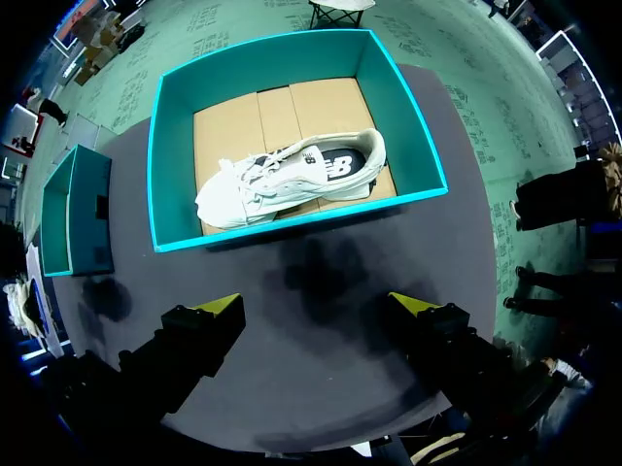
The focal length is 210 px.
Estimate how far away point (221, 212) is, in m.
0.272
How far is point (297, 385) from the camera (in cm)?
31.9
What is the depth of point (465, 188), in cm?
36.2
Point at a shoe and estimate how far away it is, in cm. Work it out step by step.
Pixel: (282, 180)
Opposite edges: (283, 148), (297, 205)
Span in the image = √((297 - 283)² + (205 - 148)²) = 59 px
Real span ≈ 7.5 cm
Distance from the camera = focal length · real span / span in the image = 210 · 7.5 / 59 = 26.7 cm
